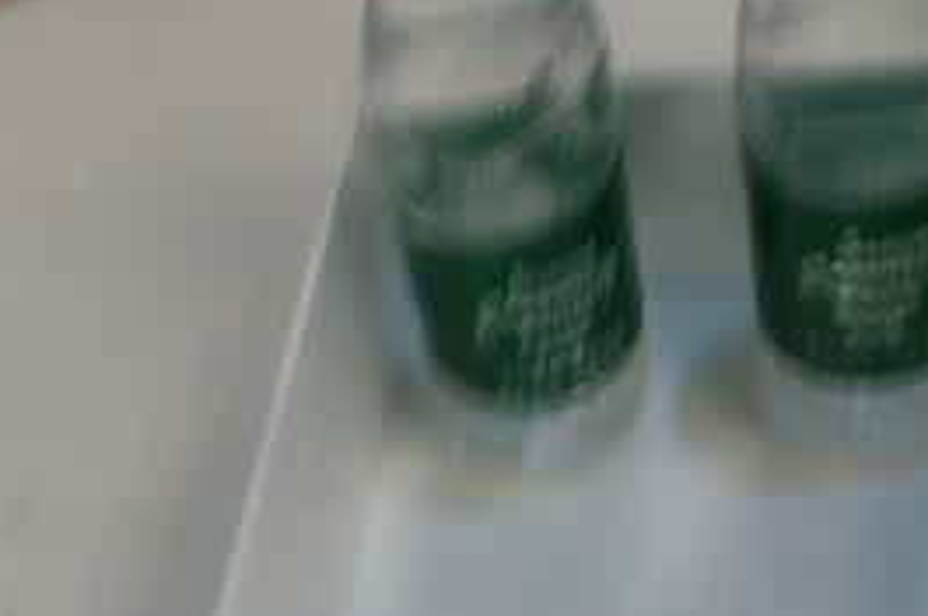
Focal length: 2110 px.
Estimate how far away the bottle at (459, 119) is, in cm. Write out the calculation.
Physical size: about 5.8 cm
Endpoints: (372, 137), (613, 90)
Apparent size = sqrt((613 - 372)^2 + (137 - 90)^2) = 246 px
Depth = focal length * physical size / apparent size = 2110 * 5.8 / 246 = 49.7 cm
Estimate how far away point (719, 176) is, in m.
0.58
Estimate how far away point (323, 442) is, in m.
0.55
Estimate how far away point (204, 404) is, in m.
0.63
